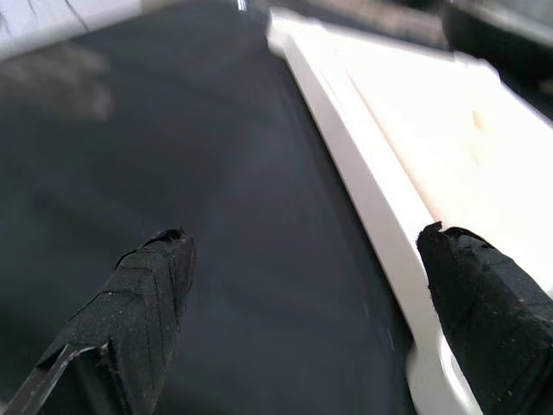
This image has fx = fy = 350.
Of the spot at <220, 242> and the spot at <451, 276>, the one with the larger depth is the spot at <220, 242>.
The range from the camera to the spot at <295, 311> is 19 centimetres.
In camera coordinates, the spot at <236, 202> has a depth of 24 centimetres.
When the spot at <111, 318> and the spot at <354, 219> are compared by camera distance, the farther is the spot at <354, 219>.
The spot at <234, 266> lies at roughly 20 centimetres from the camera.
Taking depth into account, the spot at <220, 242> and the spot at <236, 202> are 4 centimetres apart.
